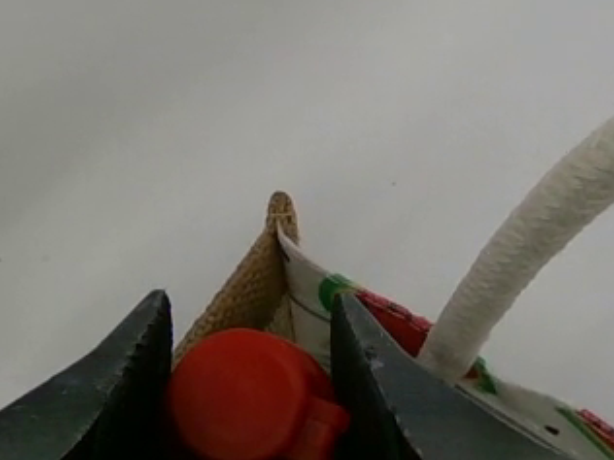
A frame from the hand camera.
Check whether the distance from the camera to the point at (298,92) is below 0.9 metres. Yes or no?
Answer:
Yes
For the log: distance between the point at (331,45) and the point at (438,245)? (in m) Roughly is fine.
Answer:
Straight-line distance, the point at (331,45) to the point at (438,245): 0.14 metres.
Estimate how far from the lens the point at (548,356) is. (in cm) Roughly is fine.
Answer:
Relative to the camera, the point at (548,356) sits at a depth of 33 centimetres.
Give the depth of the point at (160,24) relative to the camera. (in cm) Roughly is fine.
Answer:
From where the picture was taken, the point at (160,24) is about 44 centimetres away.
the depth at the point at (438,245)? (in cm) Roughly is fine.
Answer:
The distance between the lens and the point at (438,245) is 36 centimetres.
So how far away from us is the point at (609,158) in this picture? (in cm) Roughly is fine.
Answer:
The point at (609,158) is at a depth of 11 centimetres.
